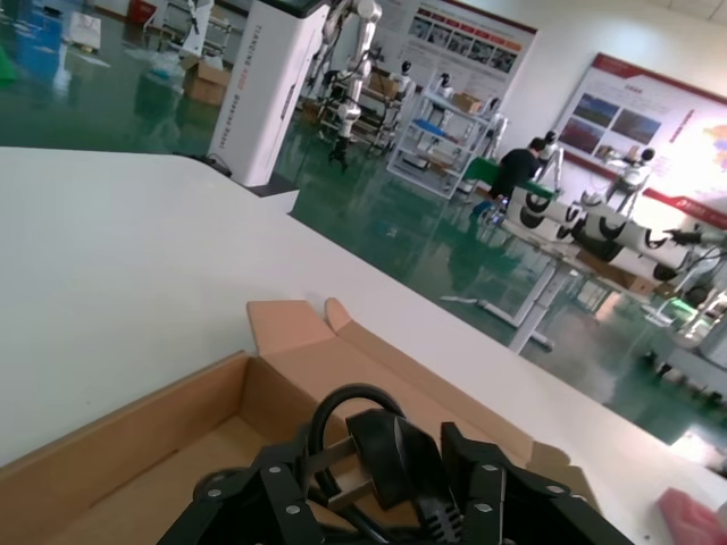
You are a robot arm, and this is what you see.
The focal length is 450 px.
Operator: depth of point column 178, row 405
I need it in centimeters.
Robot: 27
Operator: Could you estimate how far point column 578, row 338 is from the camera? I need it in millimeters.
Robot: 3197
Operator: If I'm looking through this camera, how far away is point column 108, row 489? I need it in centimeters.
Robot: 24
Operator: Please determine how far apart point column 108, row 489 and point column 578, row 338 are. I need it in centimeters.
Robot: 342
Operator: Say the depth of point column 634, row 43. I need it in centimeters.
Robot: 562
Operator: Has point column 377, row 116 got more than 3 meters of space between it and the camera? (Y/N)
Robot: Y
